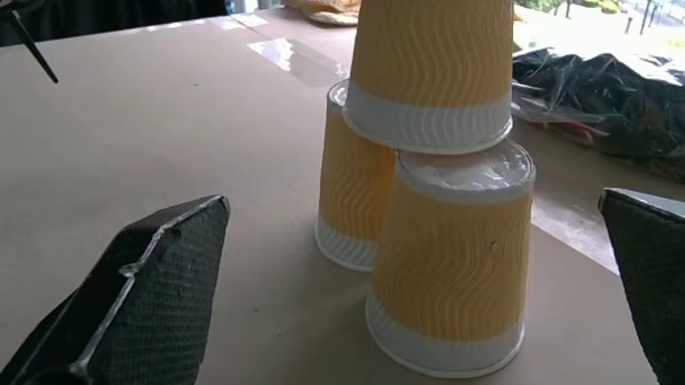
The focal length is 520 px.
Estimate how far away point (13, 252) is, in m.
0.28
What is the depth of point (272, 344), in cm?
22.0
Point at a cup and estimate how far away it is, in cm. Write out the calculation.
Position in the image: (449, 273)
Endpoints: (441, 375), (456, 157)
Apparent size = sqrt((456 - 441)^2 + (375 - 157)^2) = 219 px
Physical size: about 8.6 cm
Distance = focal length * physical size / apparent size = 520 * 8.6 / 219 = 20.4 cm
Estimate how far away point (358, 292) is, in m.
0.25
